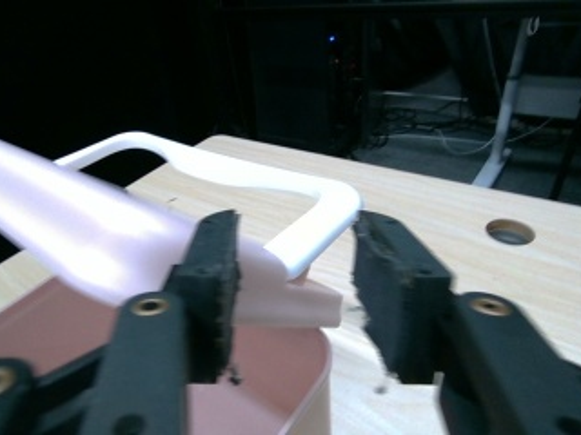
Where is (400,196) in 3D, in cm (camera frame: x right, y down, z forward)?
(14.9, -2.9, 55.2)

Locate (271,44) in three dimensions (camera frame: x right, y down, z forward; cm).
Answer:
(-8.1, -72.2, 163.5)

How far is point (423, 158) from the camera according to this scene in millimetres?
1852

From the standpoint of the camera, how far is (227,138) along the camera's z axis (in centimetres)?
76.6

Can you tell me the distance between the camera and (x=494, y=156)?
1677 millimetres

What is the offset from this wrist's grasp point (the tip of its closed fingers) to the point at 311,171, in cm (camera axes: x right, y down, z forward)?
(3.1, -8.0, 51.6)

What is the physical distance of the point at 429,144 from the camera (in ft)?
6.396

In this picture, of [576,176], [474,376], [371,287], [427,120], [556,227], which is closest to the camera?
[474,376]

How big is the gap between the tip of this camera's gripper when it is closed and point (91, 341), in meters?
0.301

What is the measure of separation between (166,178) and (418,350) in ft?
2.084

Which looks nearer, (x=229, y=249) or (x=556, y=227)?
(x=229, y=249)

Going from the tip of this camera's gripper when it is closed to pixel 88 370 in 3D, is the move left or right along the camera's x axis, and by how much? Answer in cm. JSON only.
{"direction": "left", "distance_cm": 3.5}

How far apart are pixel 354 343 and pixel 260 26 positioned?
1.540 meters

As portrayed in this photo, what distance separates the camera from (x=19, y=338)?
0.903 feet

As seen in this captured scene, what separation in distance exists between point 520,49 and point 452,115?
0.745m

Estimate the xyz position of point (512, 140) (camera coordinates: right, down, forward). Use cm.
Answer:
(99.9, -34.9, 184.5)

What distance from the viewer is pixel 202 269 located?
71 mm

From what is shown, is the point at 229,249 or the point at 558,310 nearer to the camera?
the point at 229,249

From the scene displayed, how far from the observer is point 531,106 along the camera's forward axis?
1.526 metres

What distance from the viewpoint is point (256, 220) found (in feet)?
1.759

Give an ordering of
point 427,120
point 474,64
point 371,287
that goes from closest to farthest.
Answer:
point 371,287
point 474,64
point 427,120

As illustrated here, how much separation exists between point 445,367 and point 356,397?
0.920 ft

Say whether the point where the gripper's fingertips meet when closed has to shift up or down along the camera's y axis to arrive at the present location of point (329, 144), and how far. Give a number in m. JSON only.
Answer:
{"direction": "up", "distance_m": 0.343}

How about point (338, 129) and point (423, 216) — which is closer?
point (423, 216)

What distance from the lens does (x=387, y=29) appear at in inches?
82.21

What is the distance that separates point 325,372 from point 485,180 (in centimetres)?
161.2

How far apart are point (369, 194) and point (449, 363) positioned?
499 millimetres
